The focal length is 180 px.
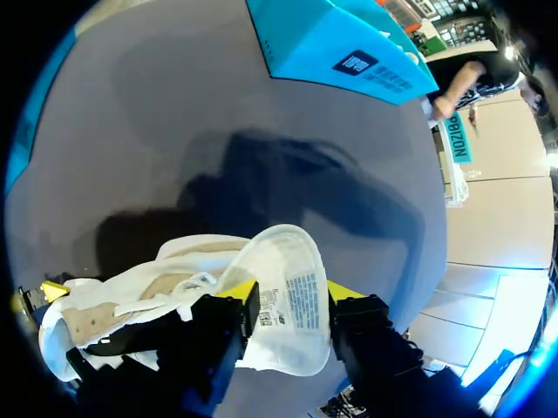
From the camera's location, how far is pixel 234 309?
75 mm

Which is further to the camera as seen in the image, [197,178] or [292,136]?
[292,136]

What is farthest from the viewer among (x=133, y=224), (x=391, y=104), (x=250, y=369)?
(x=391, y=104)

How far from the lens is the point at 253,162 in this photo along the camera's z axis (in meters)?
0.193

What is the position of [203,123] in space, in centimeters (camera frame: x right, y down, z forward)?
(-9.4, -9.8, 16.4)

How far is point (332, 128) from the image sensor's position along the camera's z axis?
0.816 feet

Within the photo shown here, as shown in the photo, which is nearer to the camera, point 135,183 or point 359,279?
point 135,183

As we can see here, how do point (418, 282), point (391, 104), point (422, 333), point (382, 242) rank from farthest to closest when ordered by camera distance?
point (422, 333), point (418, 282), point (391, 104), point (382, 242)

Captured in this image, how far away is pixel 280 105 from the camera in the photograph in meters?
0.208

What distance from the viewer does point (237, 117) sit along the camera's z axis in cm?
18.3

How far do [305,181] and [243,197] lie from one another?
0.080 metres

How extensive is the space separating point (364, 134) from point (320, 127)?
0.340ft

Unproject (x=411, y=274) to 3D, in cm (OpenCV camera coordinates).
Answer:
(30.7, 15.5, 37.6)

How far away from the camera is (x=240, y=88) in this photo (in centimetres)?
18.2

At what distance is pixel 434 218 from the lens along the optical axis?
0.463 m

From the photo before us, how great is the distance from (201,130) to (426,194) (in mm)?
555

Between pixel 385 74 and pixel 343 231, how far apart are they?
0.278m

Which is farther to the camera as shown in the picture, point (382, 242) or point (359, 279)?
point (382, 242)

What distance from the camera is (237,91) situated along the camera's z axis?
0.593ft

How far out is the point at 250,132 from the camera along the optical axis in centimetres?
19.1

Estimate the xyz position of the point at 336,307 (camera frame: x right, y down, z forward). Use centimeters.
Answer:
(2.2, 4.6, 8.0)

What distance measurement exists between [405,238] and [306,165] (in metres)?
0.291

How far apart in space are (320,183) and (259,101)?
0.133 m
